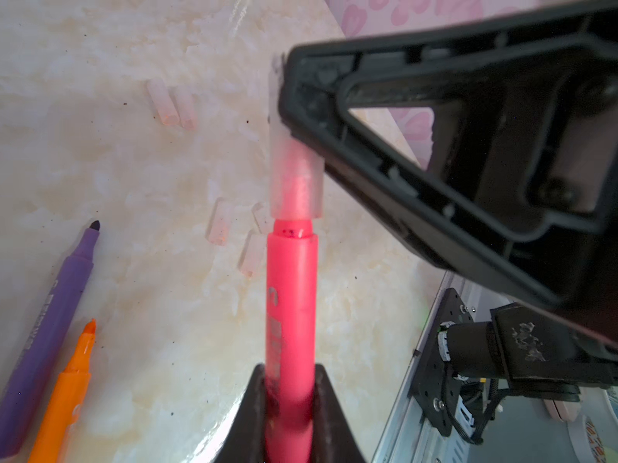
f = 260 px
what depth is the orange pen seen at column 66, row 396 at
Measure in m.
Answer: About 0.128 meters.
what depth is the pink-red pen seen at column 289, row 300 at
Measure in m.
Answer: About 0.067 meters.
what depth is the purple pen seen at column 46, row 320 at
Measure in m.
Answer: About 0.131 meters.
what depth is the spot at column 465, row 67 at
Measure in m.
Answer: About 0.064 meters.
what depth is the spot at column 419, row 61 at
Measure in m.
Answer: About 0.065 meters.
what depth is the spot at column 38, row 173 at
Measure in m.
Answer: About 0.157 meters.
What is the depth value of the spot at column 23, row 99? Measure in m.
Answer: About 0.163 meters.
